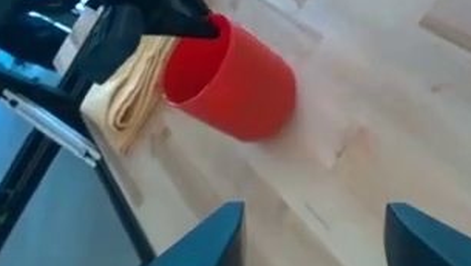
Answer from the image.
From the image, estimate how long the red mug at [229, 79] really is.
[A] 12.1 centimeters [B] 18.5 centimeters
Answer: A
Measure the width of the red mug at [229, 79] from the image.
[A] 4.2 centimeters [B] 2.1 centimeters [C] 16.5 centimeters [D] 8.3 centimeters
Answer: D
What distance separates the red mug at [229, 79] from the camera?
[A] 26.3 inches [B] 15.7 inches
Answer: B
